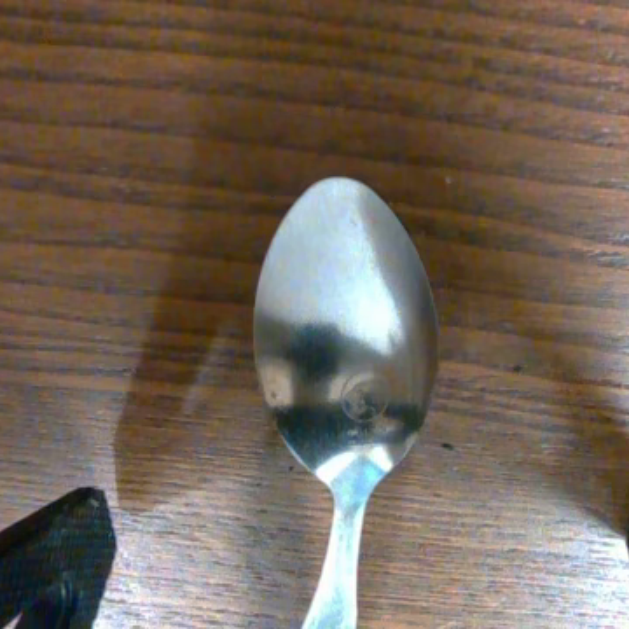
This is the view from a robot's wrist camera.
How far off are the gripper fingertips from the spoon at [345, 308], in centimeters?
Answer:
The spoon at [345, 308] is 4.0 cm away.
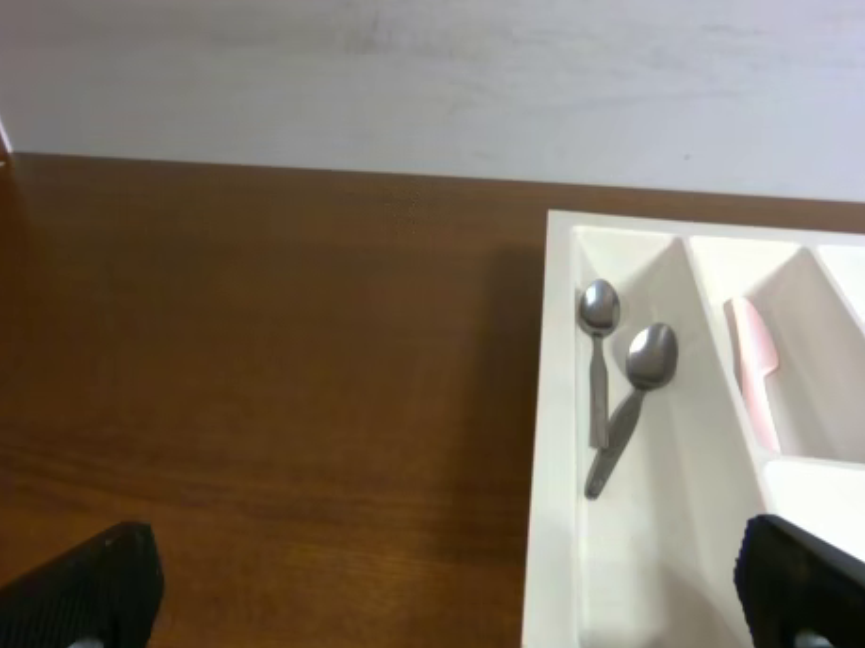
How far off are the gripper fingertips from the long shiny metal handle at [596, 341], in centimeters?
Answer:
The long shiny metal handle at [596, 341] is 31.6 cm away.
